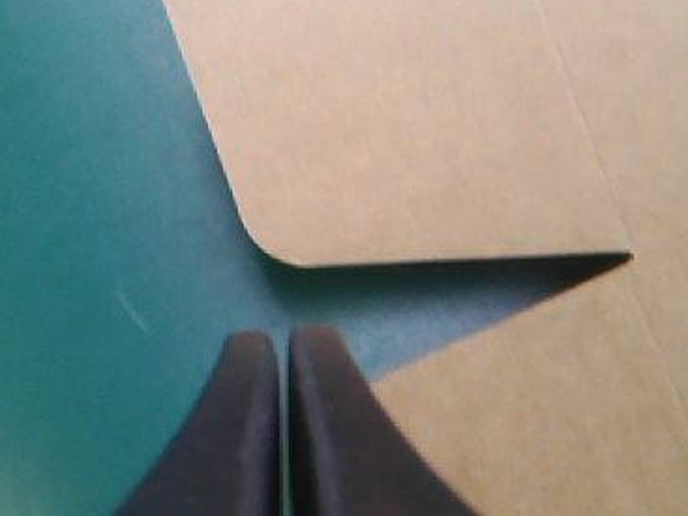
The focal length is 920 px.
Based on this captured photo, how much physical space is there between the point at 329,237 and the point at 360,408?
17.0cm

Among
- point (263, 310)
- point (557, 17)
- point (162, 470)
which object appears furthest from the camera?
point (263, 310)

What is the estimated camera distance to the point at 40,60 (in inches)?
12.53

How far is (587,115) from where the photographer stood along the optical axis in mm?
247

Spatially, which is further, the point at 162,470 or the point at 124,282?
the point at 124,282

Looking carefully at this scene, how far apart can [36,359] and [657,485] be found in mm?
184

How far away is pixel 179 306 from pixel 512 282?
10.7 cm

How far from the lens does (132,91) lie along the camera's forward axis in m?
0.32

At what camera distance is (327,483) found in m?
0.09

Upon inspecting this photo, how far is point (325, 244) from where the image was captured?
0.873 feet

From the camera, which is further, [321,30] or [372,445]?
[321,30]

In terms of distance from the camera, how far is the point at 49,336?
0.977 feet

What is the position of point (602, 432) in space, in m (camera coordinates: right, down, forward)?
(0.066, 0.044, 0.255)

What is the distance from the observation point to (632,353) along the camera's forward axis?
0.824 ft

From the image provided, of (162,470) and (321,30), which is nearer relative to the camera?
(162,470)

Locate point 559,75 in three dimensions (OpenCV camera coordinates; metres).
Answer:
(0.057, -0.048, 0.247)

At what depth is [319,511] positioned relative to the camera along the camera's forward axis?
8.3cm

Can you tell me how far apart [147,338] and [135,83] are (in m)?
0.09

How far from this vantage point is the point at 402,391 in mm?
266

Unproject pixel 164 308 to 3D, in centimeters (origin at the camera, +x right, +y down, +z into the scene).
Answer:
(-5.8, 1.6, 30.0)

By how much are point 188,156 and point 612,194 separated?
0.14m

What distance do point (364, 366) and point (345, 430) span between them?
206 millimetres

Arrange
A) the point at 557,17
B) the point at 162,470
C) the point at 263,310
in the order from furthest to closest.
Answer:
the point at 263,310
the point at 557,17
the point at 162,470
